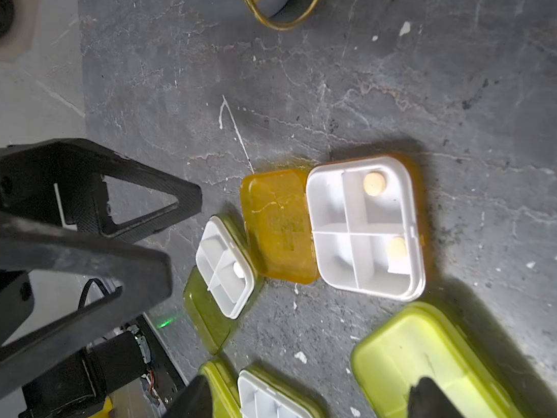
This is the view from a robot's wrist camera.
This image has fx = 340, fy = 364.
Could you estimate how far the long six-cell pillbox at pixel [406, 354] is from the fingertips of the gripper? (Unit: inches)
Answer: 3.6 in.
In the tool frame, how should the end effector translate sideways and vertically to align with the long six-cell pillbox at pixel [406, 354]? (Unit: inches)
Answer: 1.7 in right; 2.2 in down.
